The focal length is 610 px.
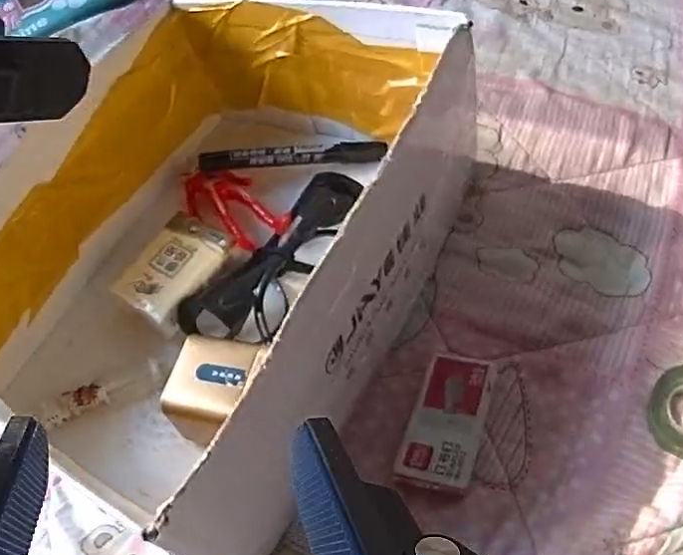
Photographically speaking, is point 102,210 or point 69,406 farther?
point 102,210

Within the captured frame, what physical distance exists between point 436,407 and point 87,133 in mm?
283

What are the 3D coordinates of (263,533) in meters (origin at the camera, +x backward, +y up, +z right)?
(-0.263, -0.117, -0.031)

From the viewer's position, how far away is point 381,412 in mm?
327

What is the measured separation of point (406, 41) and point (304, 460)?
30.2 cm

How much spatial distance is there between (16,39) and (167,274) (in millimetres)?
277

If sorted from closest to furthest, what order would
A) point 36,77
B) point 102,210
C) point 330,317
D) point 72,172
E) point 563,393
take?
point 36,77 → point 330,317 → point 563,393 → point 72,172 → point 102,210

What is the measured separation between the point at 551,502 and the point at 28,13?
26.85 inches

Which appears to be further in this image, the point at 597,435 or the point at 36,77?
the point at 597,435

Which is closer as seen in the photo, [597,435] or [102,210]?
[597,435]

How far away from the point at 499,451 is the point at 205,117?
342mm

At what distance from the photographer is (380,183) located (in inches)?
10.14

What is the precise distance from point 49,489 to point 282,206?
0.24 m

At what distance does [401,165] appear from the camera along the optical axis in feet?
0.90

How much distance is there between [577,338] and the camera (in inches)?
13.09

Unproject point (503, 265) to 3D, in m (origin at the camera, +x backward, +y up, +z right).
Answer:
(-0.370, 0.007, 0.101)

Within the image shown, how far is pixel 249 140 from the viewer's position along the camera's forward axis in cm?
46.8

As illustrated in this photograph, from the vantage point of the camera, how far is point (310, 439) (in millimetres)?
116

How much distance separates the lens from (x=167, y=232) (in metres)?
0.40

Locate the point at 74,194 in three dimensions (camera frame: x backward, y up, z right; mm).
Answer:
(-384, 57, -179)

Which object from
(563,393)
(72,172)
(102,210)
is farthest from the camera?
(102,210)

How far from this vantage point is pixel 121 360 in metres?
0.37

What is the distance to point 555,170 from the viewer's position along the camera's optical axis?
1.347 feet
